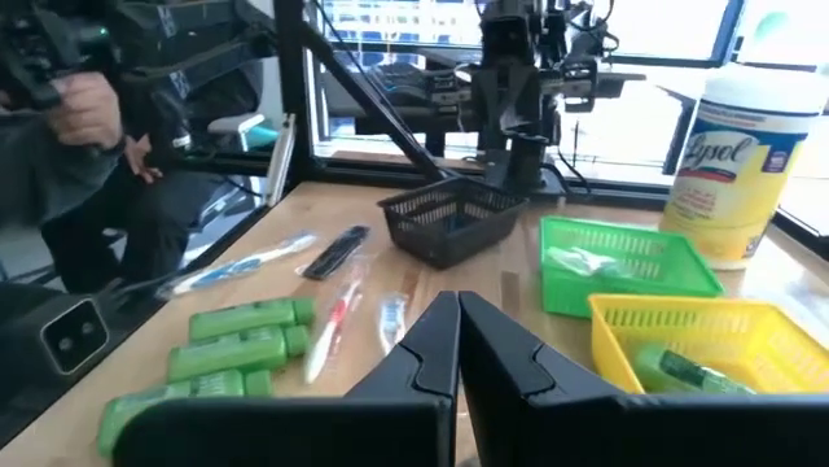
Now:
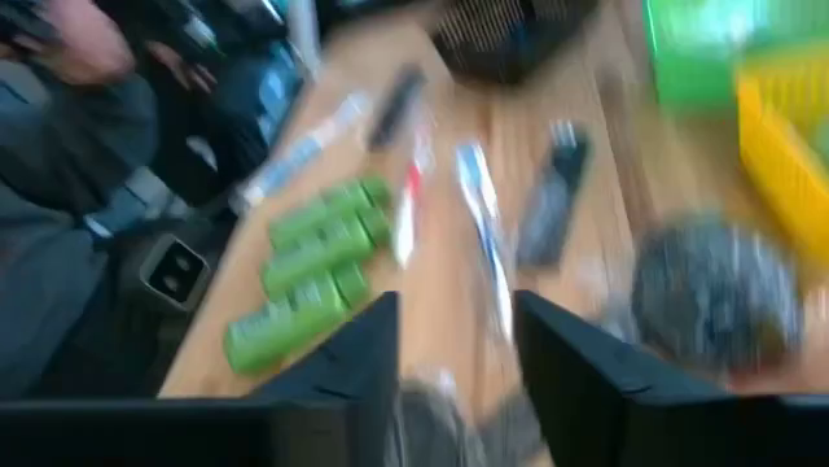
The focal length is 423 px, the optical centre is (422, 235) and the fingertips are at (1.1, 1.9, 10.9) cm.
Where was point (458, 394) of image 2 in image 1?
out of view
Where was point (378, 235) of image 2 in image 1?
[295, 349]
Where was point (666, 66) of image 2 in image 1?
[550, 278]
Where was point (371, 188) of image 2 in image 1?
[299, 308]
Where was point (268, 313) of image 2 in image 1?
[166, 394]
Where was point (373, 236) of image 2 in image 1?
[290, 349]
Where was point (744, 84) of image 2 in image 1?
[597, 306]
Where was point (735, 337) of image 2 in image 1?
out of view
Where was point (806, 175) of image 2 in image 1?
[626, 372]
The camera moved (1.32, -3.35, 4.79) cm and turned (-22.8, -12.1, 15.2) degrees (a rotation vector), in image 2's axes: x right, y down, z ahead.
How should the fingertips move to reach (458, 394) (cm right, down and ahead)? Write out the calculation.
In image 1: out of view, so can't triangulate
Depth by eye ~ 22.4 cm
Right of the camera = (x - centre x) * depth / focal length = (458 - 422) * 22.4 / 423 = 1.9 cm
Down from the camera = (y - centre y) * depth / focal length = (394 - 235) * 22.4 / 423 = 8.4 cm
From the fingertips = (right, down, depth) - fingertips = (1.9, 8.4, 22.4) - (1.1, 1.9, 10.9) = (0.8, 6.5, 11.5) cm
Between the fingers? no
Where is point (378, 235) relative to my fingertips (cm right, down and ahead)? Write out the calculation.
In image 1: (295, 349)
Lens distortion: small
With the camera's turn undone = (295, 349) rotated by (22.8, 12.1, -15.2) degrees = (401, 194)
Shift in y = 194 - 235 = -41 px
Pixels from centre = 194 - 235 = -41 px
Depth = (focal length * move down - pixels from centre * move ahead) / shift = (423 * (-3.35) - (-41) * 4.79) / (-41) = (-1417.05 - (-196.39)) / (-41) = -1220.66 / (-41) = 29.8 cm
Right of the camera = (x - centre x) * depth / focal length = (378 - 422) * 29.8 / 423 = -3.1 cm
Down from the camera = (y - centre y) * depth / focal length = (235 - 235) * 29.8 / 423 = 0.0 cm
From the fingertips = (right, down, depth) - fingertips = (-3.1, 0.0, 29.8) - (1.1, 1.9, 10.9) = (-4.2, -1.9, 18.9) cm
Between the fingers? no
